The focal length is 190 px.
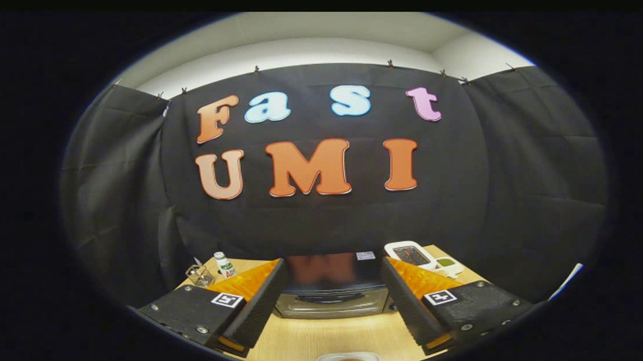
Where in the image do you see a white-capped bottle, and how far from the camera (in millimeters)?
[224, 263], 542 millimeters

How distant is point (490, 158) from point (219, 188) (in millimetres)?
1510

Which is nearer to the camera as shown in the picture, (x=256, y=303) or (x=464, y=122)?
(x=256, y=303)

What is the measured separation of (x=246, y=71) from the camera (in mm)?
851

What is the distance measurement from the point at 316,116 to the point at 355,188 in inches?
16.19

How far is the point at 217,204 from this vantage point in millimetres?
859

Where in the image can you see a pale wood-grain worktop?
[329,339]

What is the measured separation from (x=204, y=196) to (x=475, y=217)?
4.924 ft

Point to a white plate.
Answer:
(348, 358)

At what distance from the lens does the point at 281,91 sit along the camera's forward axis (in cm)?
81.0

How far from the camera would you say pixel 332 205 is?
2.708 ft

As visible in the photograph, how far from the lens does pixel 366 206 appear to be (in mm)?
817

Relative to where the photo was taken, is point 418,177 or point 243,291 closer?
point 243,291

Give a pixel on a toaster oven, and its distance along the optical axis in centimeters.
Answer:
(332, 286), 40.0 centimeters

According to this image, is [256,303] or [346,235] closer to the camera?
[256,303]

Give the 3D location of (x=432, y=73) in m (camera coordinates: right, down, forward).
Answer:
(0.612, -0.736, 0.772)

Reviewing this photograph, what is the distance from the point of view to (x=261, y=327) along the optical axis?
2.72 inches

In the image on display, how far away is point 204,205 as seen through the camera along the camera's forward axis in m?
0.865

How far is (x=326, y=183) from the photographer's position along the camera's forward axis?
32.26 inches

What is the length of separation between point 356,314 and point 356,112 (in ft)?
2.951

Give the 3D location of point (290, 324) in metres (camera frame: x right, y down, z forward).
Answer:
(-0.104, 0.486, 0.395)
